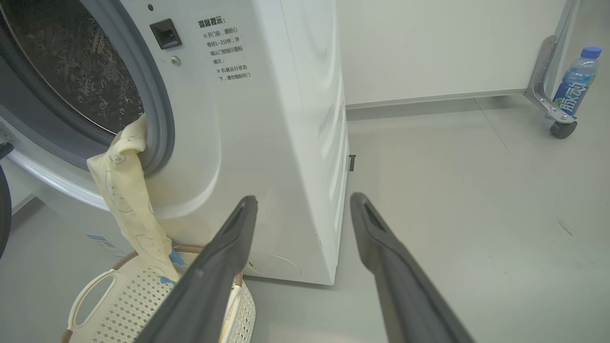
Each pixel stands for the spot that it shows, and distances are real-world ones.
Query: Distance, pixel [362, 101] to pixel [543, 122]?
Result: 53.9 centimetres
Query: Distance, pixel [113, 200] to pixel [343, 16]?
Result: 64.6 centimetres
Query: Distance, pixel [479, 150] to pixel [131, 35]?
Result: 78.3 centimetres
Query: Who is nearer to the camera, pixel [113, 200] or pixel [479, 150]?
Result: Pixel [113, 200]
Query: How far is pixel [262, 272] from me, looking through this camera?
Result: 45.9 centimetres
